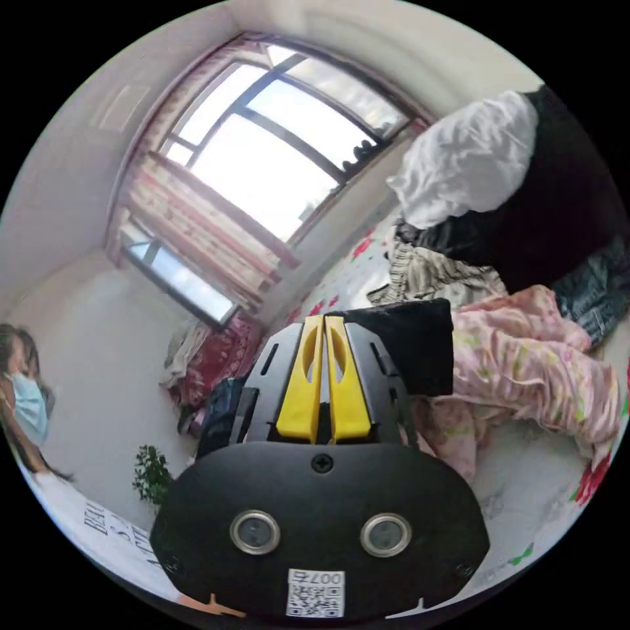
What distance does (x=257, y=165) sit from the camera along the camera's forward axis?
3.785ft

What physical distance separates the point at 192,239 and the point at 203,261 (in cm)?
23.3

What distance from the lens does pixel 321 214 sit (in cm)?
127.6

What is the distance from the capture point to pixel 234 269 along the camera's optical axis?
4.885 feet

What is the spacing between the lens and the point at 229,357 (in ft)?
4.644

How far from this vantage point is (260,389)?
73 millimetres

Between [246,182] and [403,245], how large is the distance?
143.1 centimetres

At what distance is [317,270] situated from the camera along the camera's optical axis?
1516 millimetres

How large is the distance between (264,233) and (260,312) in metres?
0.722

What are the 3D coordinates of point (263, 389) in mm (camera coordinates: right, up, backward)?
(-22, -29, -73)

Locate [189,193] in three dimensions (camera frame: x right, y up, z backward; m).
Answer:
(-1.073, 1.086, -1.118)

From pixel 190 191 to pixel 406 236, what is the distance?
169.4 centimetres

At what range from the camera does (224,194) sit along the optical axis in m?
1.239

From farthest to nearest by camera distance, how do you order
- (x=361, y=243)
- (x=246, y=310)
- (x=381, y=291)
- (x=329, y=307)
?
(x=246, y=310) → (x=361, y=243) → (x=329, y=307) → (x=381, y=291)

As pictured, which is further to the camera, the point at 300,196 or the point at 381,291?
the point at 300,196

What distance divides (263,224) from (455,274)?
1.492 meters

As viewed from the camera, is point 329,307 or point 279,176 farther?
point 279,176

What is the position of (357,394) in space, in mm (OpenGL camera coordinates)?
(17, -30, -70)

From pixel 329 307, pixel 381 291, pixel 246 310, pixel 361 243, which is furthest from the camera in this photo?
pixel 246 310

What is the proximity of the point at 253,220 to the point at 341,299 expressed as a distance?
102.5 cm

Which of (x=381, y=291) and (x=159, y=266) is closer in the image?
(x=381, y=291)

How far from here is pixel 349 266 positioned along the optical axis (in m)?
1.086

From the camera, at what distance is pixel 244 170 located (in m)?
1.162
